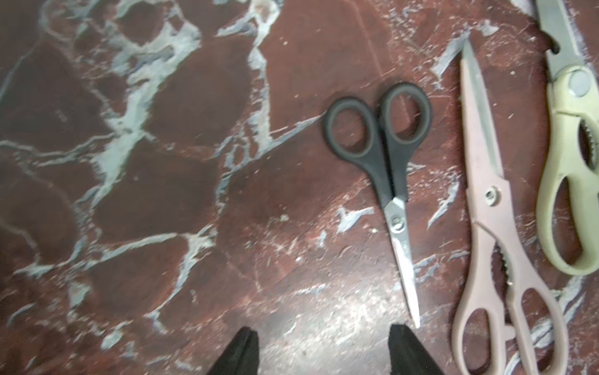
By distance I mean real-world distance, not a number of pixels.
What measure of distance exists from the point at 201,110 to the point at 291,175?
63mm

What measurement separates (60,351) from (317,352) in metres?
0.150

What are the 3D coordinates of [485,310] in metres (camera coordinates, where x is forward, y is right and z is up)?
(0.176, 0.124, -0.077)

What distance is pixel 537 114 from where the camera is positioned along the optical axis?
165 millimetres

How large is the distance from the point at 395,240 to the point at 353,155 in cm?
5.5

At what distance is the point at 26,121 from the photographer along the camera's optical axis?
0.543 ft

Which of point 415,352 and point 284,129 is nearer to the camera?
point 415,352

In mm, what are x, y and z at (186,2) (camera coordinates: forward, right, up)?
(160, -63, 98)

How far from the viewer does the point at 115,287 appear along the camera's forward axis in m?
0.173

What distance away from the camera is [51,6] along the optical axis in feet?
0.526

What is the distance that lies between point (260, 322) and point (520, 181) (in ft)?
0.613

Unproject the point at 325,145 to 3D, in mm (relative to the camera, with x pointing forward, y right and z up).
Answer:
(167, 17, 24)

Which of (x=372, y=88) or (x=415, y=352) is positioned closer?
(x=415, y=352)

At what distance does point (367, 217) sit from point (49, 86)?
193 millimetres

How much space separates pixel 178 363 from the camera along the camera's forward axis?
177mm

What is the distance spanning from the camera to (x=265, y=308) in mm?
174

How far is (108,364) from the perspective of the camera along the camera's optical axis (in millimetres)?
177

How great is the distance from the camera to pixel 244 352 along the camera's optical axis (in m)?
0.083

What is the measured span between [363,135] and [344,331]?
0.116 m

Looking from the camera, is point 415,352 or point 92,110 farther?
point 92,110

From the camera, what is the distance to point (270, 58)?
162 mm
